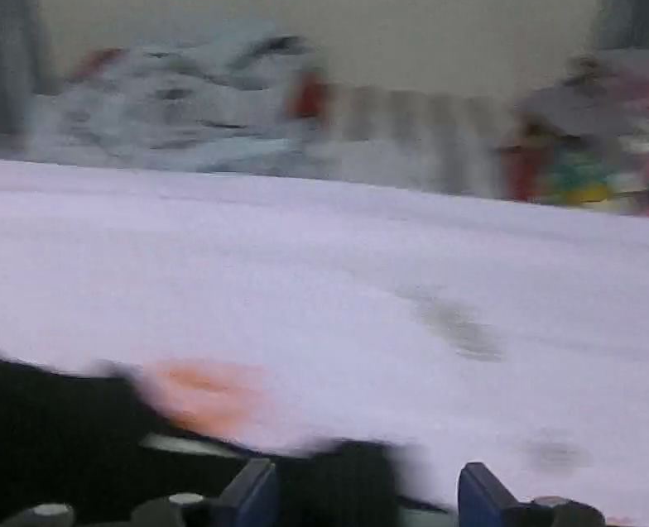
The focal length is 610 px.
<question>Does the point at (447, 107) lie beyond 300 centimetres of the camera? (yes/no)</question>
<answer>no</answer>
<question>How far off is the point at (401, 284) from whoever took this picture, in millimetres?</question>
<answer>327 millimetres</answer>
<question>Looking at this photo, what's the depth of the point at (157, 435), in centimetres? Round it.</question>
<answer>23 centimetres</answer>
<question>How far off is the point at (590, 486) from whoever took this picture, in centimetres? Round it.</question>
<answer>22 centimetres</answer>
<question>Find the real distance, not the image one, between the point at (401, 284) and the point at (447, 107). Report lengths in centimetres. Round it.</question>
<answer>134 centimetres</answer>
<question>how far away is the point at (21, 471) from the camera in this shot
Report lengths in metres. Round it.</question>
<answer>0.21 metres</answer>
